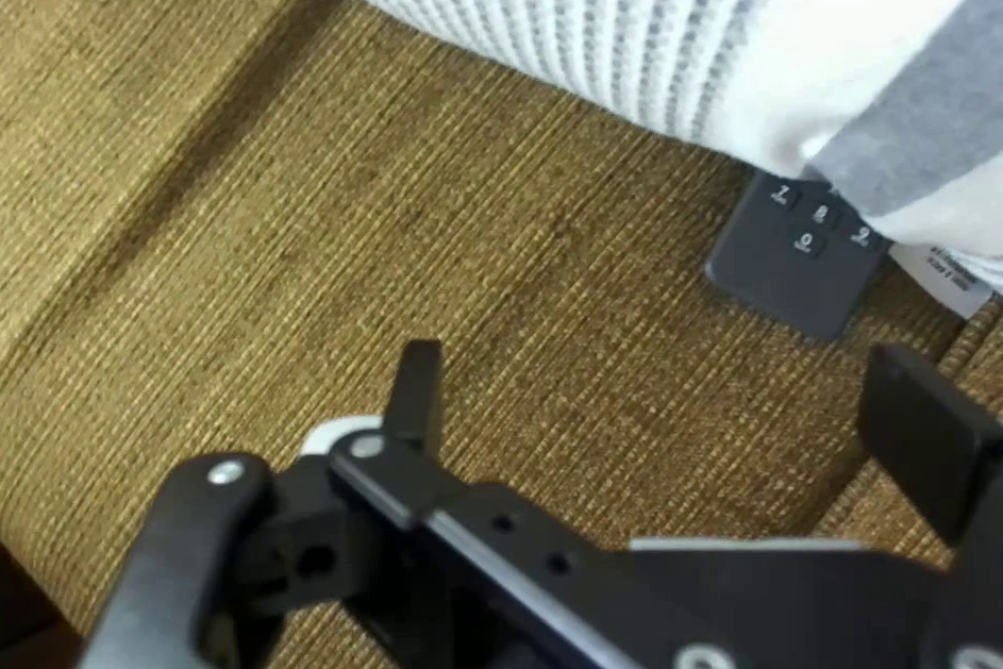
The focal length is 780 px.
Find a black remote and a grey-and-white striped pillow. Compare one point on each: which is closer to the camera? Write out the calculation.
Black remote: pixel (789, 269), depth ≈ 23.3 cm
Grey-and-white striped pillow: pixel (933, 105), depth ≈ 14.6 cm
Compare the depths: 14.6 < 23.3
Closer: grey-and-white striped pillow
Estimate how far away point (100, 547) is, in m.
0.275
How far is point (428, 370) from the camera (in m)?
0.142
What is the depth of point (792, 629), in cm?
8.4
